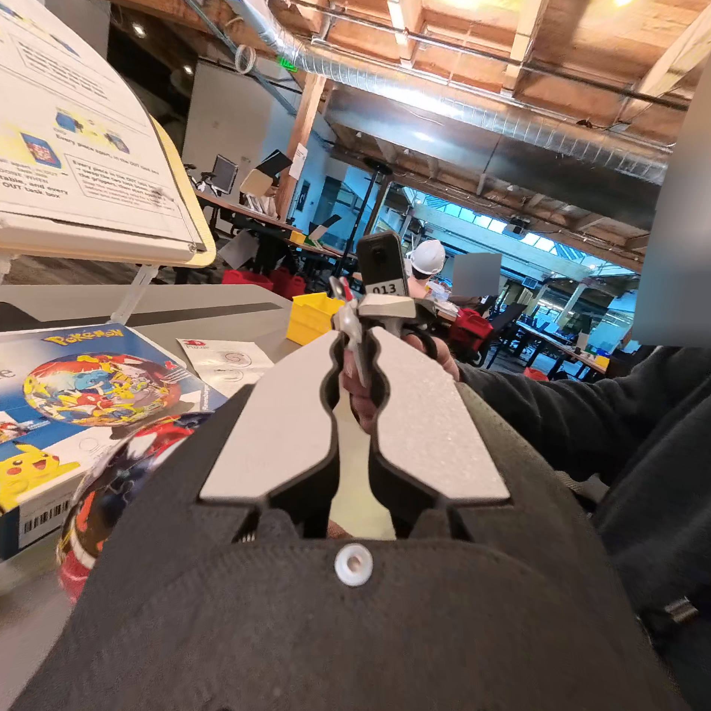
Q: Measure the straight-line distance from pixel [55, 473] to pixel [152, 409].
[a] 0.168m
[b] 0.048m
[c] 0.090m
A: c
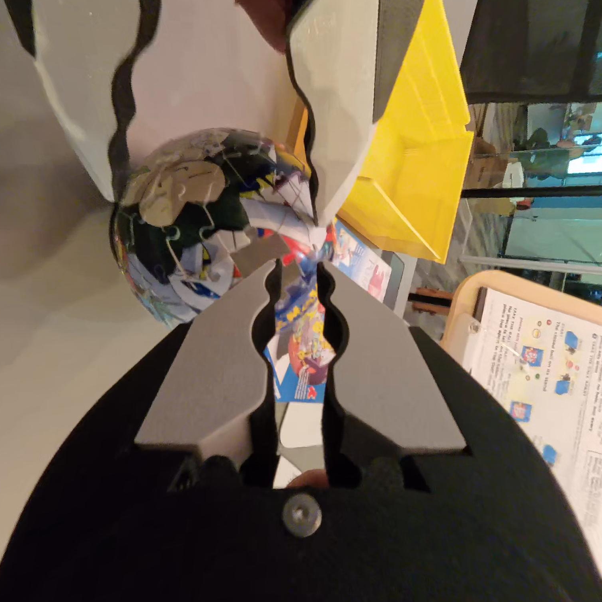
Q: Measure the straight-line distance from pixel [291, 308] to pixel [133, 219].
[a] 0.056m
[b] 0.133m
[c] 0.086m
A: c
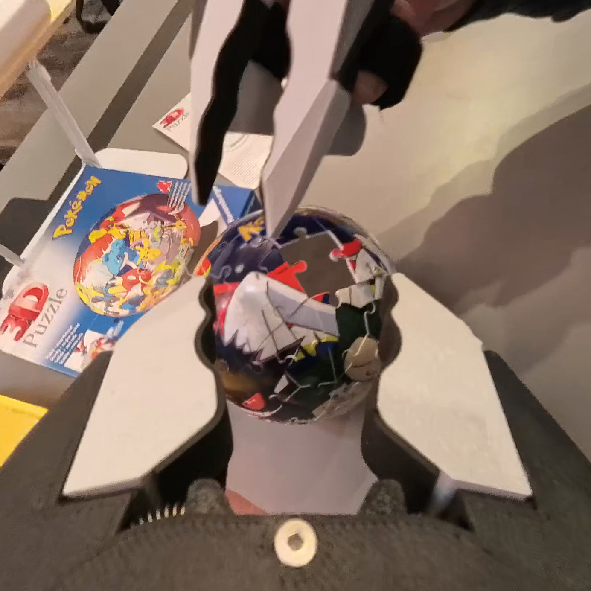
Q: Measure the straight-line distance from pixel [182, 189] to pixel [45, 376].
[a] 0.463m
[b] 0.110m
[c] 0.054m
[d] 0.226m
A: d
